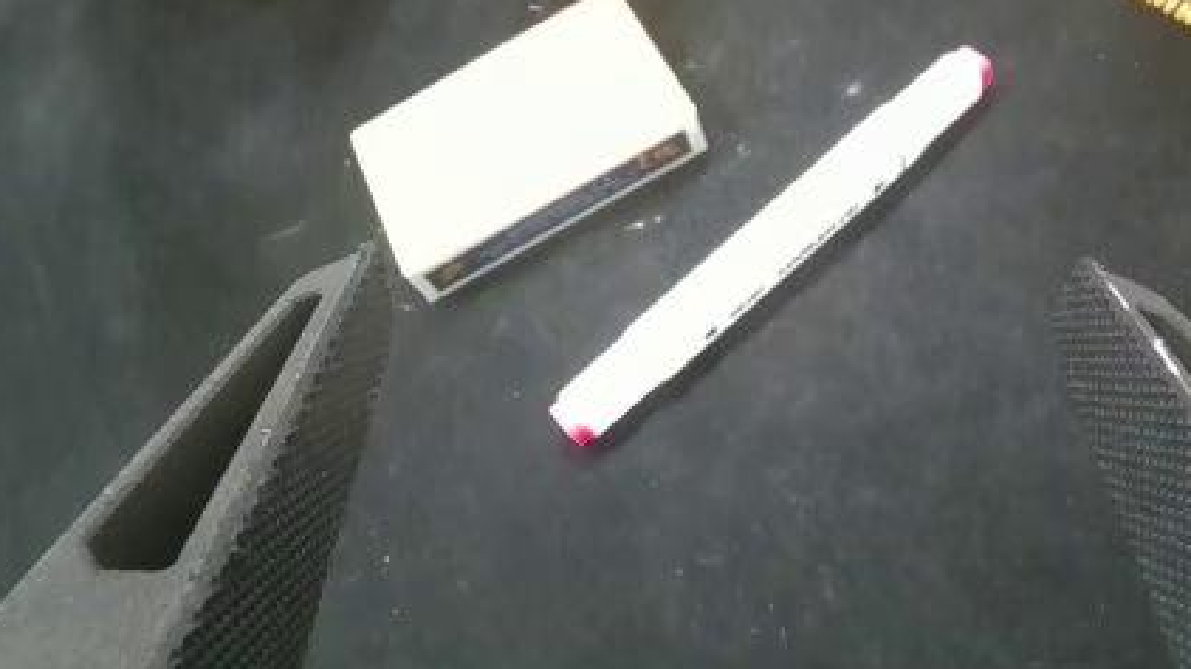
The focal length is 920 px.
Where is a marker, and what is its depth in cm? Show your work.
Pixel: (774, 246)
Edges: (563, 430), (985, 60)
Size in the image = sqrt((985 - 563)**2 + (430 - 60)**2) = 561 px
Physical size ~ 15.0 cm
Distance = focal length * physical size / size in the image = 920 * 15.0 / 561 = 24.6 cm
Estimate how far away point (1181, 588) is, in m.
0.090
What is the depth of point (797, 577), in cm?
21.6
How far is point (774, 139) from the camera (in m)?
0.267
